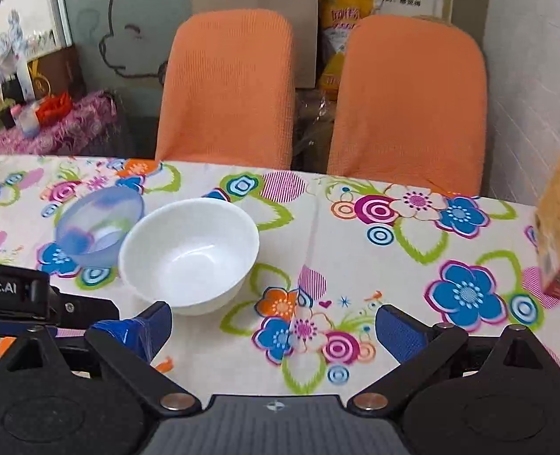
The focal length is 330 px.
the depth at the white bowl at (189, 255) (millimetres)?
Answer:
310 mm
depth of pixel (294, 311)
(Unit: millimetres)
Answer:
265 mm
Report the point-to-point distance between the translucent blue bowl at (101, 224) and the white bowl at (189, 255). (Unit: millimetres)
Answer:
130 mm
